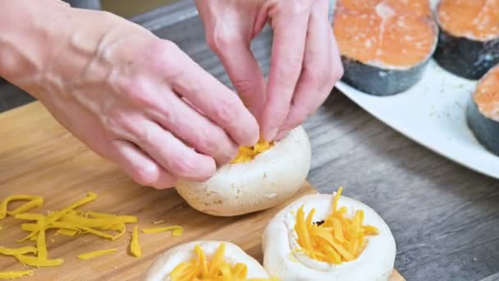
Q1. The spot at pixel <394, 91> or the shredded cheese at pixel <333, 234>, farther from camera? Format: JSON
A1. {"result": "spot at pixel <394, 91>"}

Q2. So how far is the spot at pixel <394, 91> from the shredded cheese at pixel <333, 234>? Report lengths in centimeters. Format: JSON
A2. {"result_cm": 24.5}

Q3. Tell which is farther away: the spot at pixel <210, 121> or the spot at pixel <345, 112>. Format: JSON
A3. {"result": "spot at pixel <345, 112>"}

Q4. the depth at the spot at pixel <76, 71>? Report lengths in centimeters. Format: JSON
A4. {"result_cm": 70.2}

Q5. Any idea how far the spot at pixel <76, 71> is from the spot at pixel <210, 121>? Report lengths in centimeters. Format: JSON
A5. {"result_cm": 9.1}

